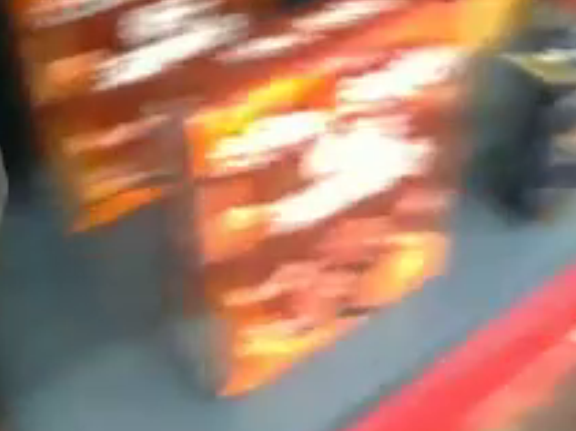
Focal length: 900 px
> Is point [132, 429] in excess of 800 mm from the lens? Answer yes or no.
No
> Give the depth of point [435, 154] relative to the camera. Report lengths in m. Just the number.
0.479
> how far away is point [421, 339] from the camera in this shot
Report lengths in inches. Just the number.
20.3
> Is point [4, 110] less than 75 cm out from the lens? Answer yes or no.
Yes
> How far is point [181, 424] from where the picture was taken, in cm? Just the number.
47.4
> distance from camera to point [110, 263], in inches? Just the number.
22.3
